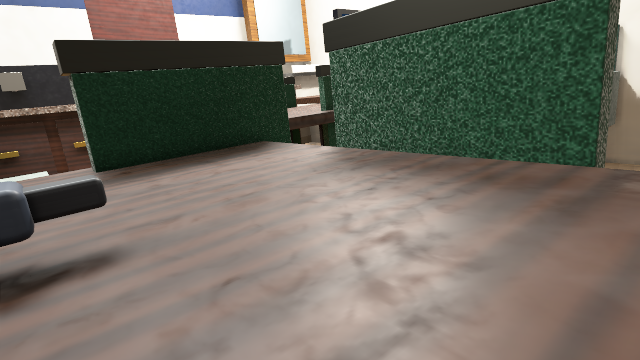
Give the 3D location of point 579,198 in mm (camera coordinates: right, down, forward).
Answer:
(189, 14, 259)

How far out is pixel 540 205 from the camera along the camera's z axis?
253 millimetres

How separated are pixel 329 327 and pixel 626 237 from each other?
174 millimetres

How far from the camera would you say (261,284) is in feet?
0.61

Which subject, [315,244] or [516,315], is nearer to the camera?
[516,315]

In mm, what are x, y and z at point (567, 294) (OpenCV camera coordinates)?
(106, 49, 152)

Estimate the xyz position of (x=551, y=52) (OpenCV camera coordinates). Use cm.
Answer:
(24.6, -13.5, 37.7)

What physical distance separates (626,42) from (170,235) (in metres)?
3.69

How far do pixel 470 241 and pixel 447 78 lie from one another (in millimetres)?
324

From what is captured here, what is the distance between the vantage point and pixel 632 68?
276.3 cm

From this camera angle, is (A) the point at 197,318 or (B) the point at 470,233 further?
(B) the point at 470,233

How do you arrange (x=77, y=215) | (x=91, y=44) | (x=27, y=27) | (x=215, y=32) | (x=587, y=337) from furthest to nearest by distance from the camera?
1. (x=215, y=32)
2. (x=27, y=27)
3. (x=91, y=44)
4. (x=77, y=215)
5. (x=587, y=337)

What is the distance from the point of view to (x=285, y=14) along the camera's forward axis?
512.2cm

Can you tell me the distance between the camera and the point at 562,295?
0.15 metres

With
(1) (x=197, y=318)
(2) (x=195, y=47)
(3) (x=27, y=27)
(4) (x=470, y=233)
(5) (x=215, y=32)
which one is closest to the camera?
(1) (x=197, y=318)

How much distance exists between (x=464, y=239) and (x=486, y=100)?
0.29 meters

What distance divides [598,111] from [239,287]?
0.39m

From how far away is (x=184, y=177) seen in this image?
48.0 cm

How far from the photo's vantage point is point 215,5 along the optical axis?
15.606 ft

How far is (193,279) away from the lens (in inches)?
7.81

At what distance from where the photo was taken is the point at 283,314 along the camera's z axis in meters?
0.16

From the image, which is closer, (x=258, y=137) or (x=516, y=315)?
(x=516, y=315)

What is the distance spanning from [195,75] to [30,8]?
4241 mm
